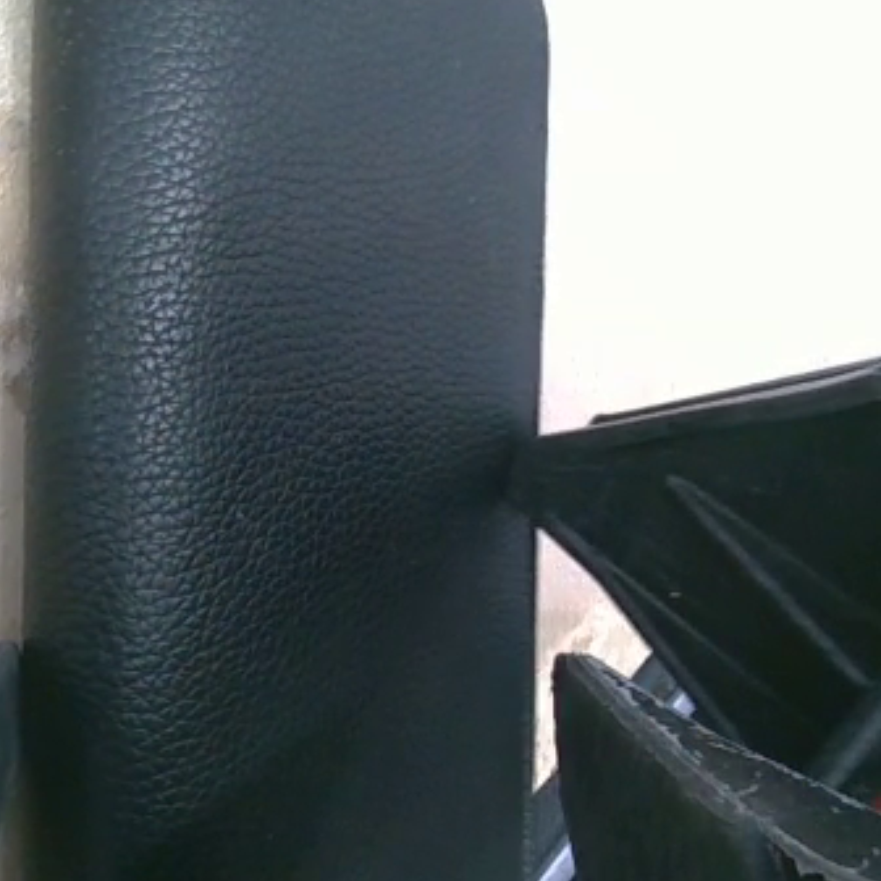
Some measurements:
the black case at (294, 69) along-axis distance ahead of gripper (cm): 7
